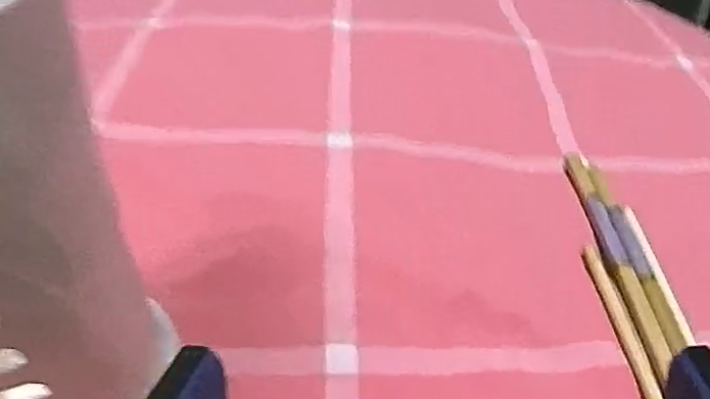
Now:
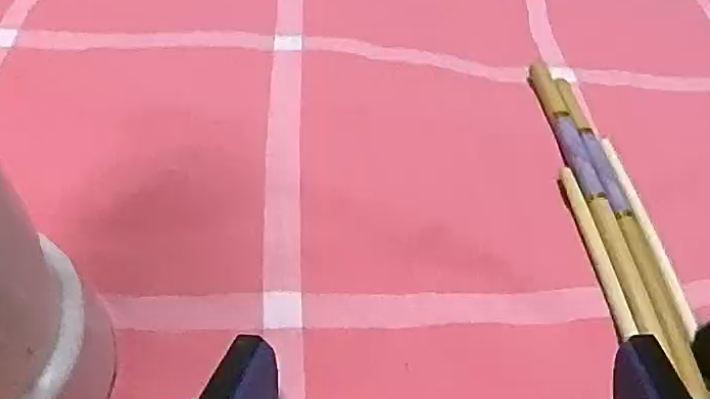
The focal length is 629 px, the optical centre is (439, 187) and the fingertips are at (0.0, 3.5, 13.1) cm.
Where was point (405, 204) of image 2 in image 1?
[443, 274]
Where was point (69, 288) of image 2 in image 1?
[163, 335]
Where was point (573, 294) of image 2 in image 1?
[590, 346]
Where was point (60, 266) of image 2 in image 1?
[158, 316]
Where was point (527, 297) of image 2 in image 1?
[549, 350]
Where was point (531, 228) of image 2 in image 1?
[553, 292]
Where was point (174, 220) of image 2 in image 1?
[248, 285]
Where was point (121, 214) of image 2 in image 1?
[202, 279]
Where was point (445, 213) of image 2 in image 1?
[478, 282]
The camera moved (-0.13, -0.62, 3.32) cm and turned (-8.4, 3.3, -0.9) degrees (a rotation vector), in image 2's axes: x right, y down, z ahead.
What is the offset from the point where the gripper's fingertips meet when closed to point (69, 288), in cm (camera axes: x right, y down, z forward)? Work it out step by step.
Same point in image 1: (163, 335)
Lens distortion: too large to triangulate
Depth by eye ≈ 11.5 cm
Right of the camera ≈ -7.8 cm
Down from the camera ≈ 2.1 cm
Offset = (right, down, depth) − fingertips = (-7.8, 2.1, 11.5) − (0.0, 3.5, 13.1) = (-7.8, -1.4, -1.6) cm
Between the fingers? no
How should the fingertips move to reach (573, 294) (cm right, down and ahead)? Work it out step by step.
Same point in image 1: (590, 346)
Lens distortion: too large to triangulate
Depth by eye ≈ 16.8 cm
Right of the camera = (x − centre x) × depth ÷ focal length = (573 − 439) × 16.8 ÷ 629 = 3.6 cm
Down from the camera = (y − centre y) × depth ÷ focal length = (294 − 187) × 16.8 ÷ 629 = 2.9 cm
Offset = (right, down, depth) − fingertips = (3.6, 2.9, 16.8) − (0.0, 3.5, 13.1) = (3.6, -0.6, 3.7) cm
Between the fingers? no
